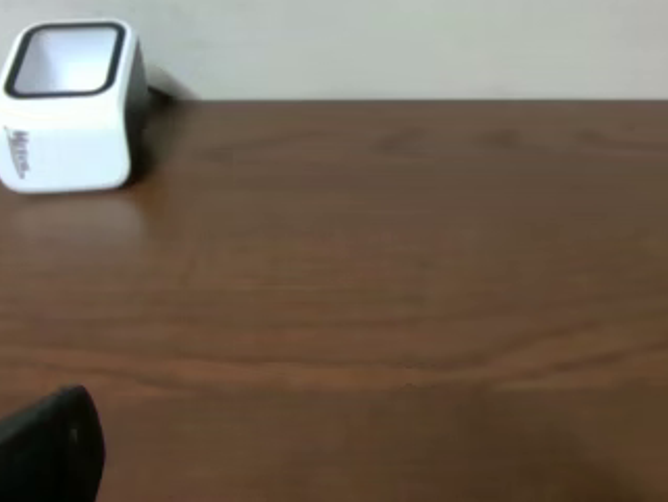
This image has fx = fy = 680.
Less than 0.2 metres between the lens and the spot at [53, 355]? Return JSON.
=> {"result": false}
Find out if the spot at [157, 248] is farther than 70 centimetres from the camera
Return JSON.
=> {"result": false}
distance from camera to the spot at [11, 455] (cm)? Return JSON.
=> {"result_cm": 8.4}
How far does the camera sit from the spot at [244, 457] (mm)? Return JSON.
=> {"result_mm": 297}
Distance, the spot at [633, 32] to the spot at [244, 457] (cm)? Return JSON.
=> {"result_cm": 47.0}
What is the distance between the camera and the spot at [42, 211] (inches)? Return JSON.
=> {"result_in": 18.7}
